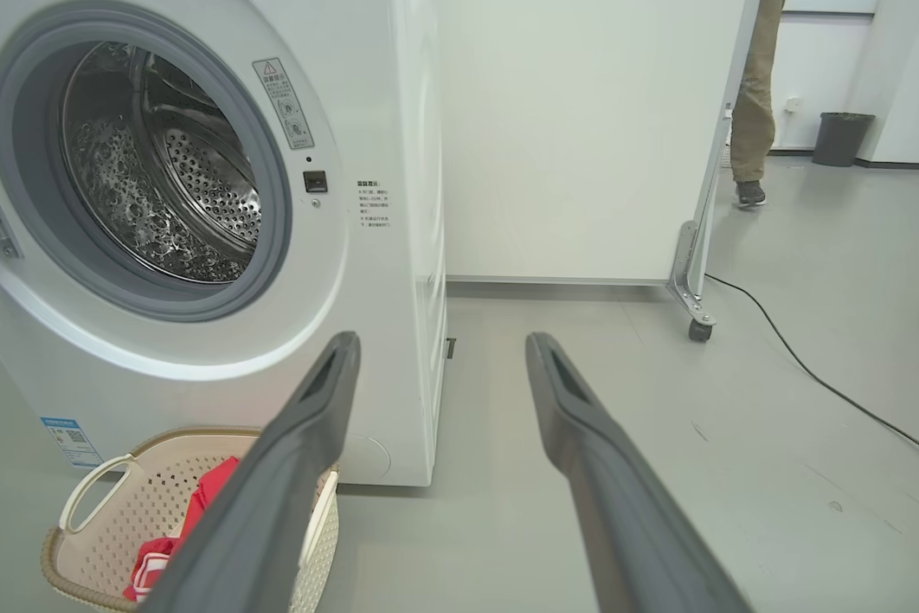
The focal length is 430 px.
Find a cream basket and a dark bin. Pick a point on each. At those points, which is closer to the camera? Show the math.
Cream basket: pixel (90, 550), depth: about 44.5 cm
Dark bin: pixel (844, 127), depth: about 220.3 cm
Compare the depths: 44.5 < 220.3
Closer to the camera: cream basket
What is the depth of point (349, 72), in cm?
33.6
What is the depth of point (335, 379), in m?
0.09
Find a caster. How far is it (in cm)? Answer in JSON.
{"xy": [697, 331], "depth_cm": 91.1}
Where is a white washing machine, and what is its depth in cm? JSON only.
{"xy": [178, 147], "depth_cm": 74.1}
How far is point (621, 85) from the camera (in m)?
0.81
